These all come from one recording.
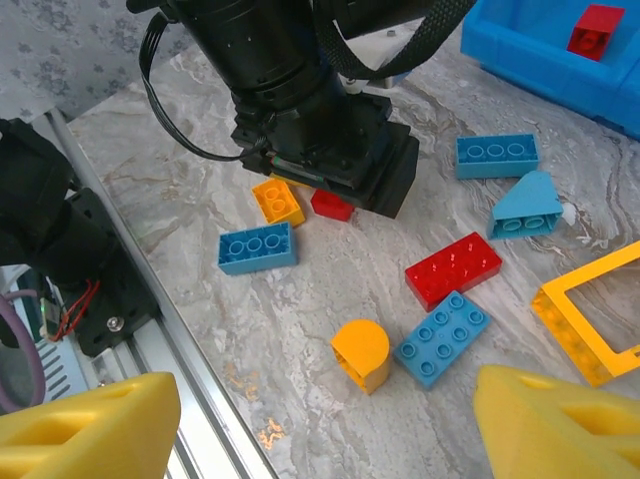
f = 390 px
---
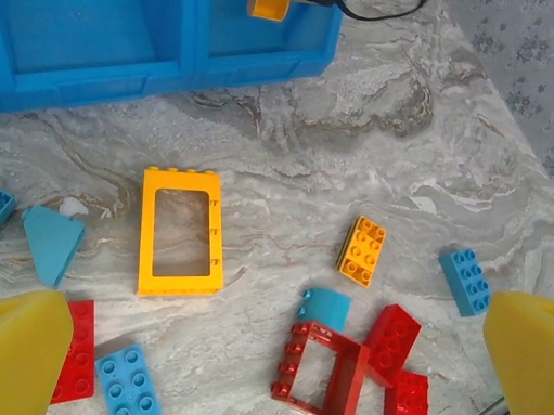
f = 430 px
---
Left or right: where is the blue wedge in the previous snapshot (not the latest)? right
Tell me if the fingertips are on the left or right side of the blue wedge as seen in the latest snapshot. right
